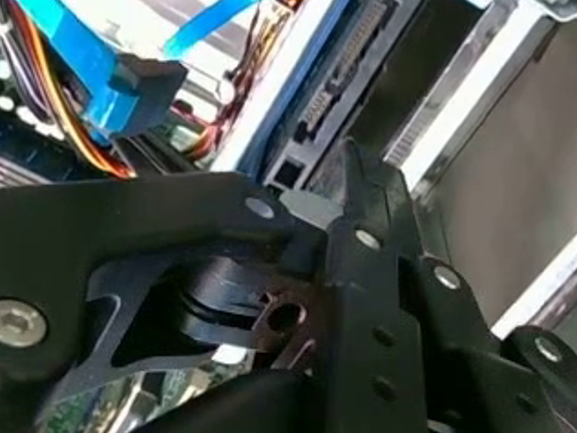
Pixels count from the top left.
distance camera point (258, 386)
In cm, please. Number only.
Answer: 8.7
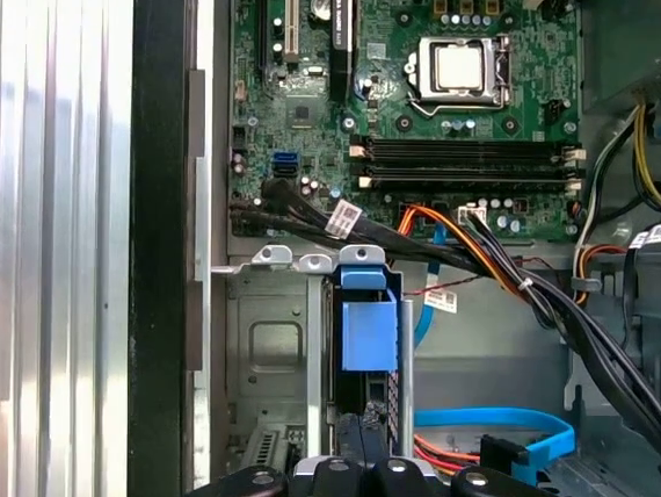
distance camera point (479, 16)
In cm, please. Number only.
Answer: 31.8
